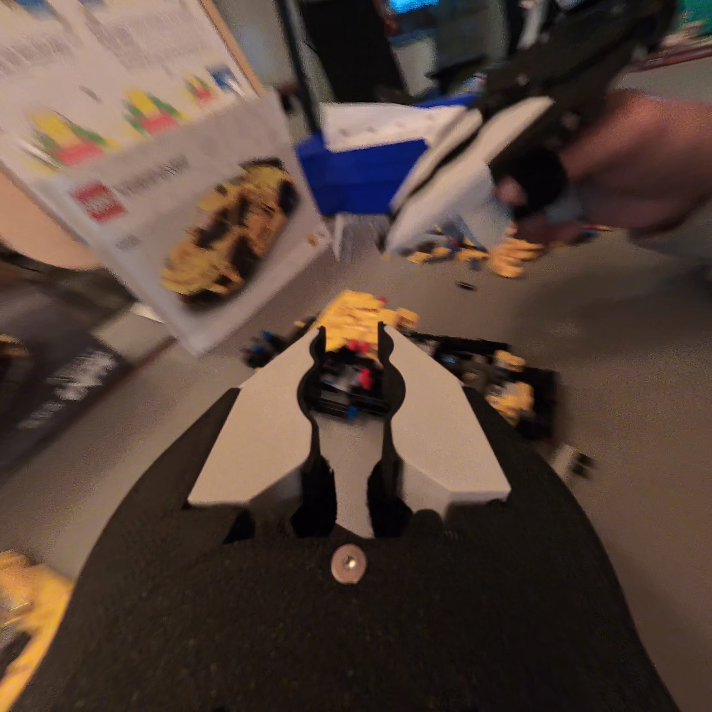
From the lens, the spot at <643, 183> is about 16.8 centimeters away.
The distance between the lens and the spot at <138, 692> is 3.8 centimeters.
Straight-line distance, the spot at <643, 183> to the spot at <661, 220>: 3.5 centimeters.
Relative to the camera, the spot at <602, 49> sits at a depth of 13.4 centimeters.
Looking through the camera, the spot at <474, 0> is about 438.6 centimeters away.
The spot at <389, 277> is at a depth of 36.4 centimeters.
